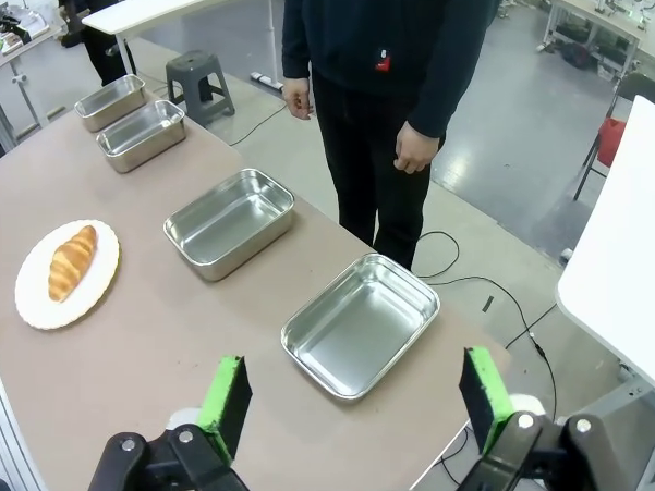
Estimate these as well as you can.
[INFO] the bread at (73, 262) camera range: 54.4 cm
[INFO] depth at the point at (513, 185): 194.3 cm
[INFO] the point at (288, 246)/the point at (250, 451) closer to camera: The point at (250, 451)
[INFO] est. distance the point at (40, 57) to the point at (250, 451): 497.2 cm
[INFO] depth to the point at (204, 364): 48.5 cm
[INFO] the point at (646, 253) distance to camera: 59.8 cm
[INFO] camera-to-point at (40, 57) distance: 331.2 cm
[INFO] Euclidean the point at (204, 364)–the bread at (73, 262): 28.5 cm
